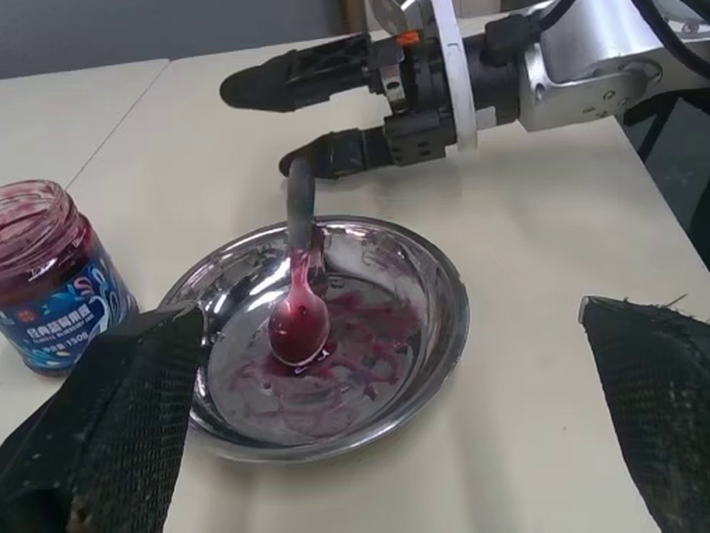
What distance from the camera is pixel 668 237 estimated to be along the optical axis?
0.901ft

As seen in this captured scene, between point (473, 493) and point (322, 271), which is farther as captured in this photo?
point (322, 271)

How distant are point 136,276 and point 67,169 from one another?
185mm

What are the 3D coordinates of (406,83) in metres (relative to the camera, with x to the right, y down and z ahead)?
(0.025, -0.088, 0.267)

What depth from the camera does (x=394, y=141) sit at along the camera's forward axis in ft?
0.93

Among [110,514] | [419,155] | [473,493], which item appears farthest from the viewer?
[419,155]

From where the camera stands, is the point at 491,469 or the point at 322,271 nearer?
the point at 491,469

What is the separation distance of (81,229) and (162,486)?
0.19 meters

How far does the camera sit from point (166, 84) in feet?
1.83

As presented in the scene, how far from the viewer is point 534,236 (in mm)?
288

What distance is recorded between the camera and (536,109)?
0.883ft

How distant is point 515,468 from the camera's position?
0.642 ft

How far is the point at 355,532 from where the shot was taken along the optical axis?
0.615 ft

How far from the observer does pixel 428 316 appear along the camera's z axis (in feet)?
0.79

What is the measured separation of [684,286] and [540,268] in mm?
63

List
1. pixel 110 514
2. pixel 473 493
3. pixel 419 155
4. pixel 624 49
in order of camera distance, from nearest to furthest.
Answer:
pixel 110 514
pixel 473 493
pixel 624 49
pixel 419 155

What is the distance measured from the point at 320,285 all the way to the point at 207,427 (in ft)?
0.31

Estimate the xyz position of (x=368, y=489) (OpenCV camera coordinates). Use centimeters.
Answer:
(0.5, 8.0, 19.8)

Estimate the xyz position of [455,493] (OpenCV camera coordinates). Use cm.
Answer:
(3.5, 8.0, 19.2)

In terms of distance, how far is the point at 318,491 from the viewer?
0.20 metres

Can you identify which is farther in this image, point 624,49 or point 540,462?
point 624,49

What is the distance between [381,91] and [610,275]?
139mm

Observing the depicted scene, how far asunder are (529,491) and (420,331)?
3.08 inches
